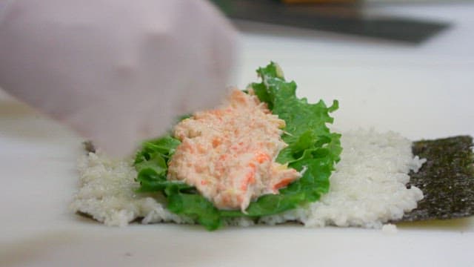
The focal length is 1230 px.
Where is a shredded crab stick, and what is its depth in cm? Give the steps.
Pixel: (231, 152)
Endpoints: (170, 161), (286, 144)
Apparent size = √((286 - 170)² + (161 - 144)²) = 117 px
True size ≈ 5.8 cm
Depth = focal length · true size / apparent size = 1230 · 5.8 / 117 = 61.0 cm
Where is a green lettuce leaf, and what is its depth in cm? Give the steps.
Pixel: (298, 156)
Endpoints: (141, 191), (338, 133)
Apparent size = √((338 - 141)² + (191 - 133)²) = 205 px
True size ≈ 10.4 cm
Depth = focal length · true size / apparent size = 1230 · 10.4 / 205 = 62.4 cm
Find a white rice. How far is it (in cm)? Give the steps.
Pixel: (340, 207)
Endpoints: (73, 201), (414, 186)
Apparent size = √((414 - 73)² + (201 - 186)²) = 341 px
True size ≈ 17.2 cm
Depth = focal length · true size / apparent size = 1230 · 17.2 / 341 = 62.0 cm
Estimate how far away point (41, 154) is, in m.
0.686
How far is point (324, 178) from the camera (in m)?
0.609
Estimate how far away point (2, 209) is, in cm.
62.3
